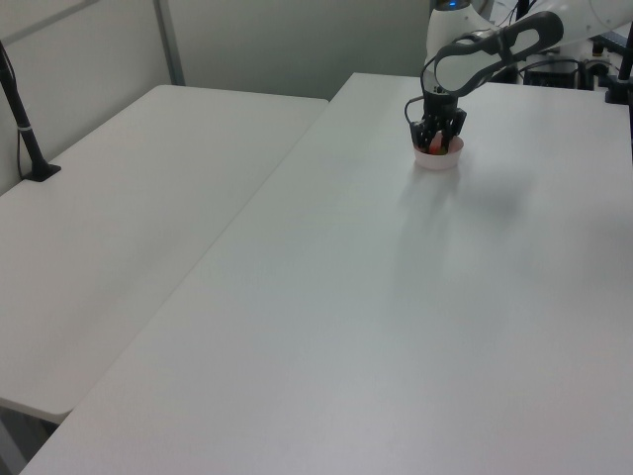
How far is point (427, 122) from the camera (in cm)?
135.0
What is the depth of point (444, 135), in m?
1.421
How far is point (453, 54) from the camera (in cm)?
112.1
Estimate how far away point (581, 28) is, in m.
0.995
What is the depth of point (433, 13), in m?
1.207
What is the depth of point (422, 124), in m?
1.355
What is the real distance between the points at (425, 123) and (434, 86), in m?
0.096
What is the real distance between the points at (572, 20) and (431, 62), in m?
0.323
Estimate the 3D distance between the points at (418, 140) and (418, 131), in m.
0.024
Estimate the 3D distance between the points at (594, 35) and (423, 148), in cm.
46.6
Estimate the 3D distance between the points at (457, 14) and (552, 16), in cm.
22.7
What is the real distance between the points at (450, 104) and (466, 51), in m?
0.214
